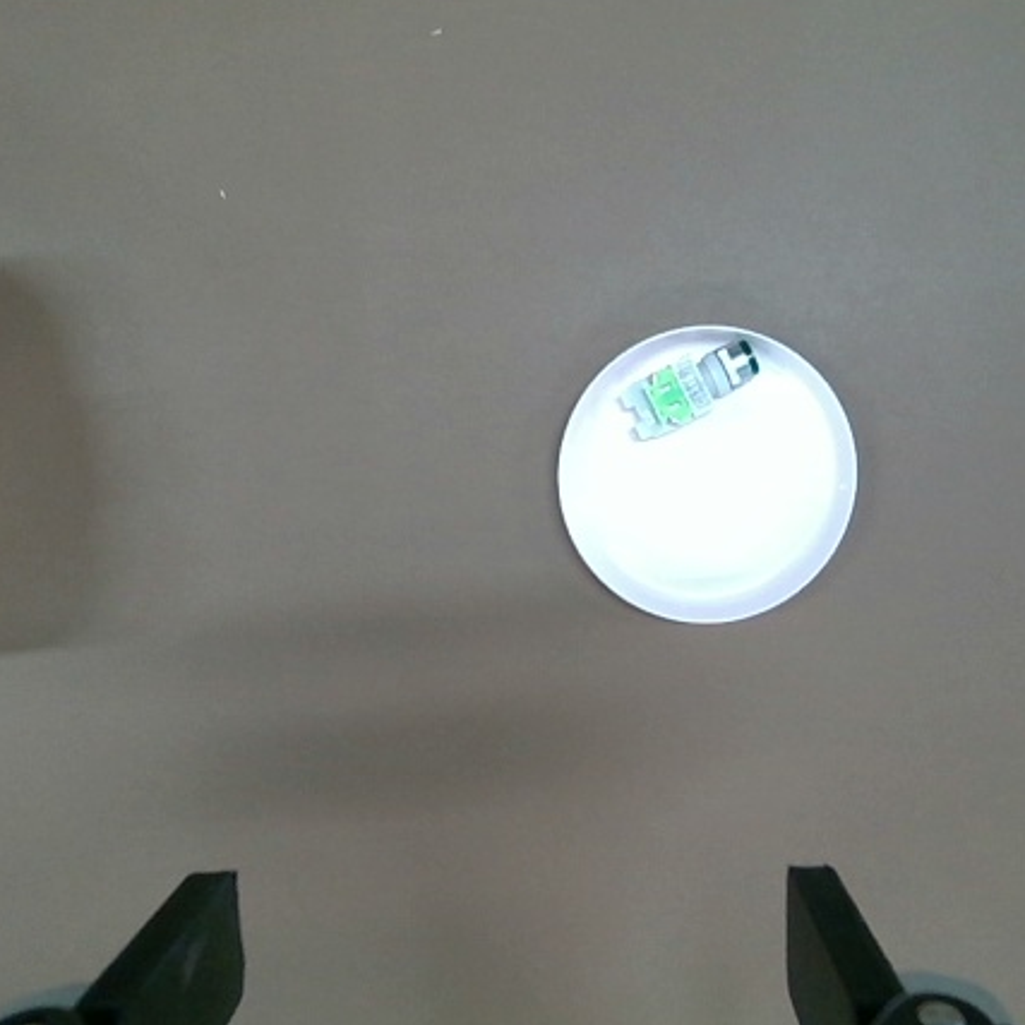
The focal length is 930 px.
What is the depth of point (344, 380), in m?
0.594
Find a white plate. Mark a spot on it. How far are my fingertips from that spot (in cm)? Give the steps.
Where the fingertips would meet: pixel (513, 886), depth ≈ 16.4 cm
White plate: pixel (704, 522), depth ≈ 59.4 cm
Ahead = object depth − fingertip depth = 59.4 − 16.4 = 43.0 cm
Right of the fingertips ≈ 9.4 cm
Down from the fingertips ≈ -7.7 cm
Straight-line distance = √(ahead² + right² + down²) = √(43.0² + 9.4² + (-7.7)²) = 44.7 cm
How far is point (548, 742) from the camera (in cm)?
62.0
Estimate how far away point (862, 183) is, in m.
0.565
